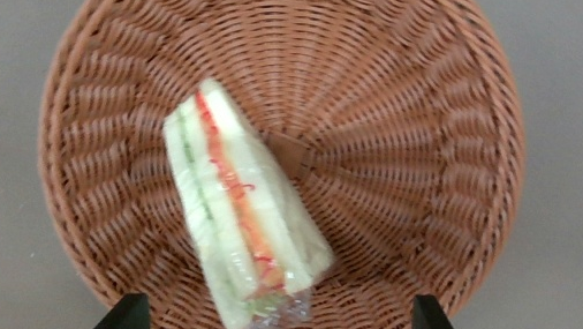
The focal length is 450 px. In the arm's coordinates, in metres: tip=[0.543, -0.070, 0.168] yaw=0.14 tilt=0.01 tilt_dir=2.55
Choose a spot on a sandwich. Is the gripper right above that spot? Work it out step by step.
Sandwich: pixel (243, 219)
Going straight down, the gripper lands at: (292, 251)
Error right in the image ≈ -0.026 m
Error up in the image ≈ 0.011 m
Image right, in the arm's axes = (cos(yaw), sin(yaw)) = (cos(0.14), sin(0.14)) = (0.990, 0.140)
Image up, in the arm's axes = (-sin(yaw), cos(yaw)) = (-0.140, 0.990)
Move = error right × image right + error up × image up = -0.026 × (0.990, 0.140) + 0.011 × (-0.140, 0.990) = (-0.027, 0.007) m
New position = tip + move = (0.543, -0.070) + (-0.027, 0.007) = (0.516, -0.063) m
Length of the move = √((-0.027)² + 0.007²) = 0.028 m
Lined up (within 0.02 m)? 0.028 ≥ 0.02, so no
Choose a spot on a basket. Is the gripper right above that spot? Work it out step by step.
Basket: pixel (407, 83)
Going straight down, the gripper lands at: (292, 251)
Error right in the image ≈ 0.073 m
Error up in the image ≈ 0.079 m
Image right, in the arm's axes = (cos(yaw), sin(yaw)) = (cos(0.14), sin(0.14)) = (0.990, 0.140)
Image up, in the arm's axes = (-sin(yaw), cos(yaw)) = (-0.140, 0.990)
Move = error right × image right + error up × image up = 0.073 × (0.990, 0.140) + 0.079 × (-0.140, 0.990) = (0.061, 0.088) m
New position = tip + move = (0.543, -0.070) + (0.061, 0.088) = (0.604, 0.018) m
Length of the move = √(0.061² + 0.088²) = 0.107 m
Lined up (within 0.02 m)? 0.107 ≥ 0.02, so no
